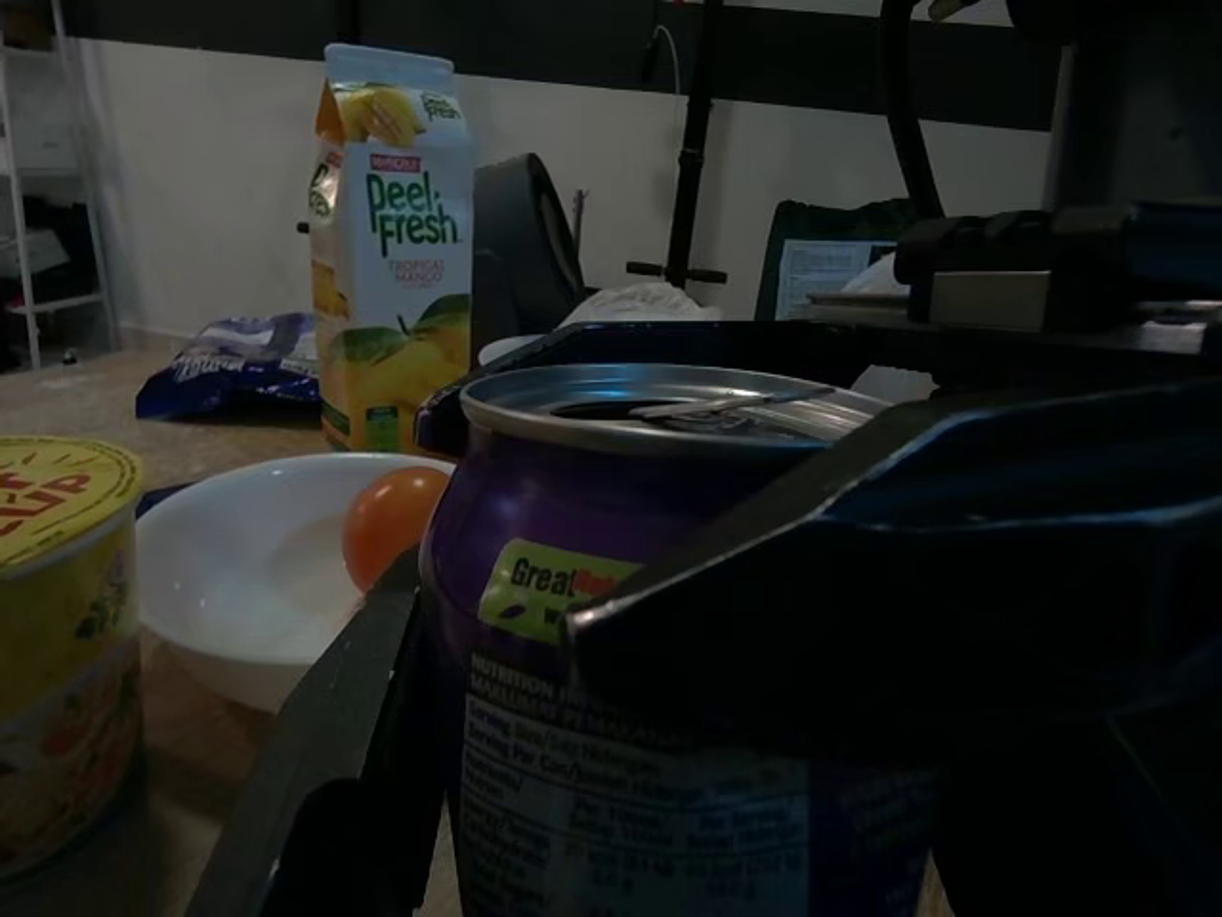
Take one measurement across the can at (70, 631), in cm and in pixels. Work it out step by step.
Real span ≈ 12.1 cm
Endpoints: (70, 440), (70, 843)
Span in pixels = 843 - 440 = 403 px
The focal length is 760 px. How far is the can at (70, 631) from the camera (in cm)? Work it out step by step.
Distance = focal length × real span / span in pixels = 760 × 12.1 / 403 = 22.8 cm
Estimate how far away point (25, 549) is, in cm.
18.1
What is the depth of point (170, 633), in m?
0.246
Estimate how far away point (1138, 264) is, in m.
0.092
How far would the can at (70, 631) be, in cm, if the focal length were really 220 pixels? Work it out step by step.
Distance = focal length × real span / span in pixels = 220 × 12.1 / 403 = 6.6 cm
